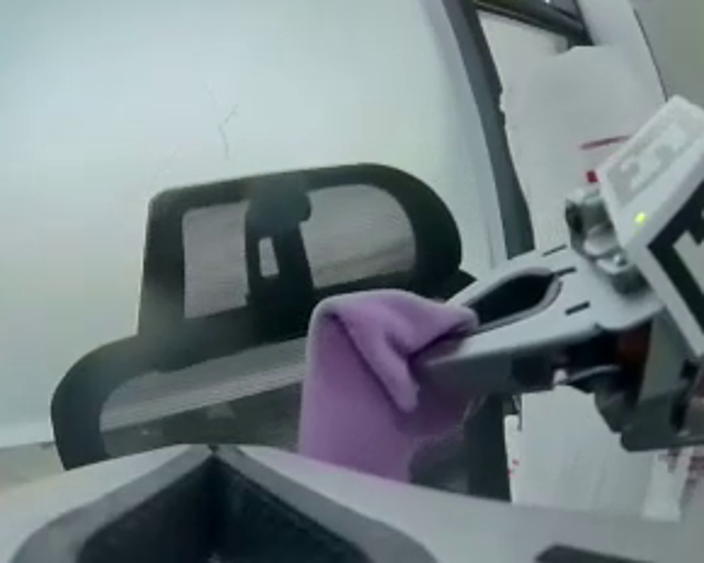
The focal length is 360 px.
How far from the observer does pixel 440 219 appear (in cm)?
42.4

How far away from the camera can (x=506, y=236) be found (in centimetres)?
120.5

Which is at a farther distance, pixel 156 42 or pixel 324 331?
pixel 156 42

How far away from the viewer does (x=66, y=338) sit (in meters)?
0.622

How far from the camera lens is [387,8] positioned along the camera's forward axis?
1.014m

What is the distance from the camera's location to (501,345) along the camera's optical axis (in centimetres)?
19.5

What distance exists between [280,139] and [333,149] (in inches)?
5.69

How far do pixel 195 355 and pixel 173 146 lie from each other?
0.611 m

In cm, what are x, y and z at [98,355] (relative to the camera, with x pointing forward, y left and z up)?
(26.2, 21.3, -7.0)

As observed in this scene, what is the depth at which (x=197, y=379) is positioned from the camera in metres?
0.321

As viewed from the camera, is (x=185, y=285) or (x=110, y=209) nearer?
(x=185, y=285)

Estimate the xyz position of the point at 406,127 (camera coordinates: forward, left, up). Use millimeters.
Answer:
(1037, -171, 427)

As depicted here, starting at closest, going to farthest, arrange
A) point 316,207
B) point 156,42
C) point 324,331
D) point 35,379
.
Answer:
point 324,331, point 316,207, point 35,379, point 156,42

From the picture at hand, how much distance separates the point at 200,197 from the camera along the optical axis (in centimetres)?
32.1

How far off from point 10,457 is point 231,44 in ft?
3.861

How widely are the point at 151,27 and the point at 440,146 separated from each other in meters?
0.860

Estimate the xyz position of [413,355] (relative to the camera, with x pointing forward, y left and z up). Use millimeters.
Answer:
(220, -36, -42)

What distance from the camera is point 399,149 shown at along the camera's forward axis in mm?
1024

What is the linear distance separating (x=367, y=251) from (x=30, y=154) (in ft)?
2.461

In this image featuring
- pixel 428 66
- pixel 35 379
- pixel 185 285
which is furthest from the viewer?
pixel 428 66

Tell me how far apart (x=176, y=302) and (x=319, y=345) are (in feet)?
0.494

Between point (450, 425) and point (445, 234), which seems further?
point (445, 234)

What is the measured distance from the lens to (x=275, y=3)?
0.834 m
